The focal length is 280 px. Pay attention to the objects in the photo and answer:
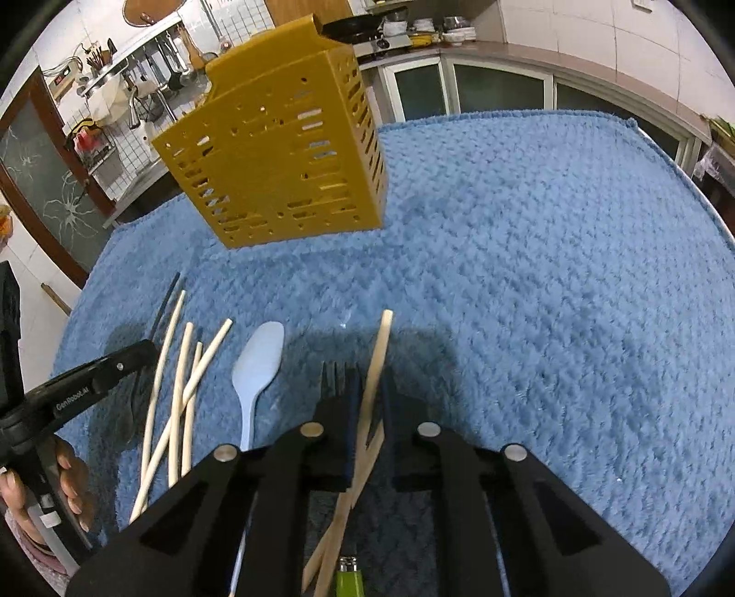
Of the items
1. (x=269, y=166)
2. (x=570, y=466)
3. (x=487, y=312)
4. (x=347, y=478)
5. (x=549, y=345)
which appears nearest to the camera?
(x=347, y=478)

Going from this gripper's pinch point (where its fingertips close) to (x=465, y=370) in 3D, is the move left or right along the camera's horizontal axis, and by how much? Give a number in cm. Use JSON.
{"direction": "right", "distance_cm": 4.6}

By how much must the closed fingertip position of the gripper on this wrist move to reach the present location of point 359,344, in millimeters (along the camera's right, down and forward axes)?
(-6, -13, 22)

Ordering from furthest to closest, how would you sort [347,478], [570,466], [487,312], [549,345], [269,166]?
[269,166], [487,312], [549,345], [570,466], [347,478]

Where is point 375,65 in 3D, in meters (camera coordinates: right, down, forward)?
(0.026, -0.900, 0.798)

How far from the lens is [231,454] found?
0.200 ft

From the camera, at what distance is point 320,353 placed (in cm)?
15.4

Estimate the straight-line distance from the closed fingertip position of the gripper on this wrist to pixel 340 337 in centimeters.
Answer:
3.6

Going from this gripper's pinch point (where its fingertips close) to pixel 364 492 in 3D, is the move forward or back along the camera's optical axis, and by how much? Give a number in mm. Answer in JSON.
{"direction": "back", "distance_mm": 22}

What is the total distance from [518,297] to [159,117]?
63.52 inches

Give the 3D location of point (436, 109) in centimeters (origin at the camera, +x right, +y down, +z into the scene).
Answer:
(31.4, -88.2, 105.8)

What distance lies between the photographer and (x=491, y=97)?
33.07 inches

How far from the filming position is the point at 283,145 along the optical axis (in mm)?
151

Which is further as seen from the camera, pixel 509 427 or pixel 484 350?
pixel 484 350

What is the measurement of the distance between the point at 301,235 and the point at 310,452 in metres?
0.178

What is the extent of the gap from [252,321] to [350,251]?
8.2 centimetres

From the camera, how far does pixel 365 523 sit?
0.098 meters

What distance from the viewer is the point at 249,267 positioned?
21.4 cm

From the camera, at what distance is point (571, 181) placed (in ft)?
0.606

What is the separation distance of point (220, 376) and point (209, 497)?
5.14 inches

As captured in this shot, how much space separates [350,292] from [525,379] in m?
0.111

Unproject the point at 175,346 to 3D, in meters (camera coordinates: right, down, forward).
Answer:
(-0.155, 0.036, 0.188)

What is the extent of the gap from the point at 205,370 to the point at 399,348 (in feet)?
0.432

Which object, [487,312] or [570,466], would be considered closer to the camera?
[570,466]

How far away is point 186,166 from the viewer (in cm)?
16.3

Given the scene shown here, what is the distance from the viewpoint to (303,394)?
0.466 ft

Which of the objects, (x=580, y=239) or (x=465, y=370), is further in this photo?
(x=580, y=239)
